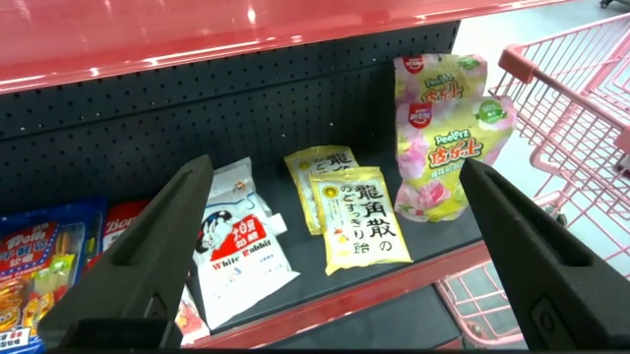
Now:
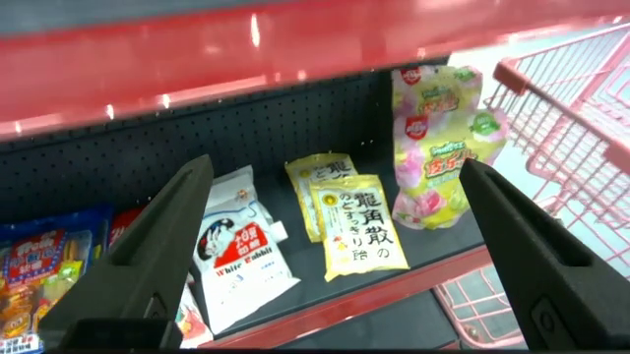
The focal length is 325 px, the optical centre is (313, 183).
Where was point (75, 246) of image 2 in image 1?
[67, 239]
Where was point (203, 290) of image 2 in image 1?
[199, 284]
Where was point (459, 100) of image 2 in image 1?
[463, 89]
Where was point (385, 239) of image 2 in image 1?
[387, 232]
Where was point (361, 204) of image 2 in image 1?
[363, 196]
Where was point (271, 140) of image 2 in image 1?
[269, 130]
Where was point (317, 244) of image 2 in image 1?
[317, 237]
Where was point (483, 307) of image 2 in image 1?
[486, 303]
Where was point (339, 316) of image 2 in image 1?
[338, 311]
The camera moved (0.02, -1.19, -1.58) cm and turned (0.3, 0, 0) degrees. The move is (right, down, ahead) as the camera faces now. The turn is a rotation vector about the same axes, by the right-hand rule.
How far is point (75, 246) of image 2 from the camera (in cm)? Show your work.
In image 1: (67, 239)
Lens distortion: small
With the camera's turn undone = (67, 239) rotated by (-0.3, 0, 0) degrees = (67, 241)
Parallax in x = 67 - 75 = -8 px, too small to triangulate
Depth ≈ 50.5 cm
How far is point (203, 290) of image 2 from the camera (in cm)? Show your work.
In image 1: (199, 284)
Lens distortion: small
With the camera's turn undone = (199, 284) rotated by (-0.3, 0, 0) degrees = (199, 286)
Parallax in x = 199 - 203 = -4 px, too small to triangulate
Depth ≈ 47.2 cm
